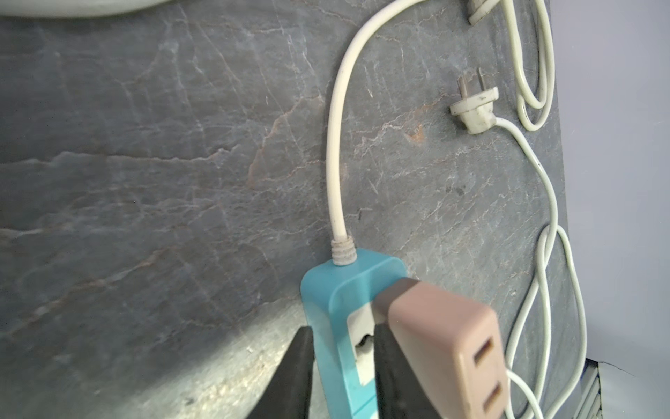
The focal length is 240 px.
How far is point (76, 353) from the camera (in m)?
0.083
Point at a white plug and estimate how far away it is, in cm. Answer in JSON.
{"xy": [473, 109], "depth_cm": 17.5}
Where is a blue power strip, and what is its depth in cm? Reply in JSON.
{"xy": [336, 288], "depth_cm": 10.3}
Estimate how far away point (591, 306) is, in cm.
39.7
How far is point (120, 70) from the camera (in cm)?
9.0
